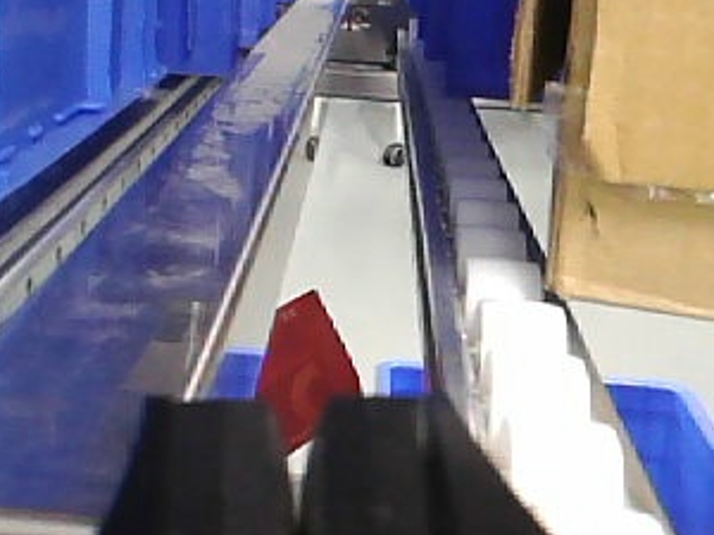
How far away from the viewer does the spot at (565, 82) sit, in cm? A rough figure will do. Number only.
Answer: 31
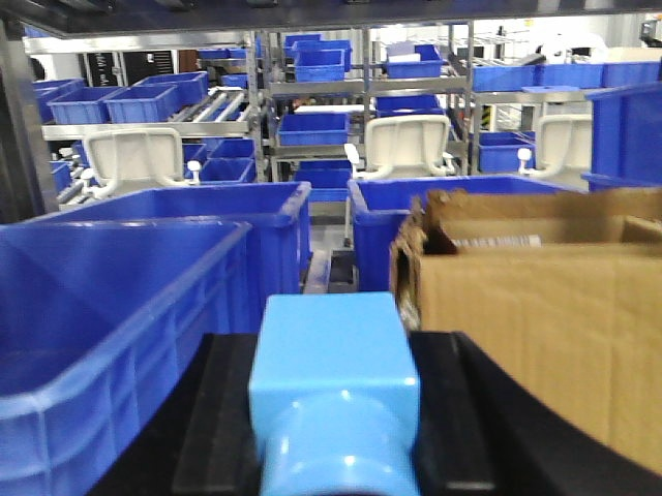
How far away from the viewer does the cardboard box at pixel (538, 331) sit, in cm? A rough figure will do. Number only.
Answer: 30
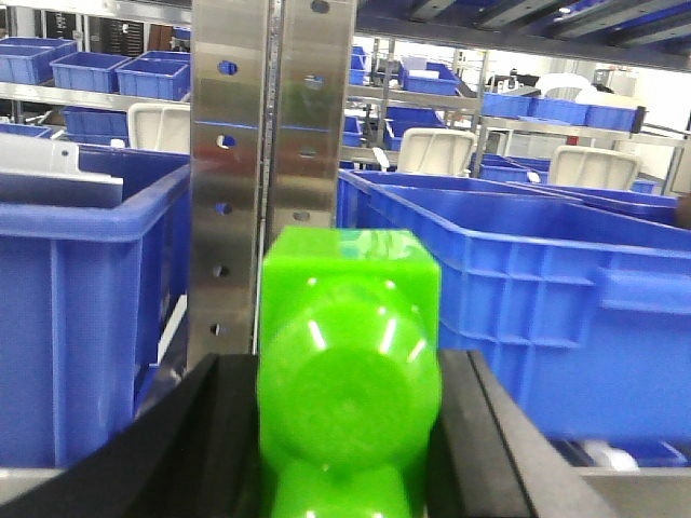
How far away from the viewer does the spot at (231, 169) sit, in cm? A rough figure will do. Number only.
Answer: 37
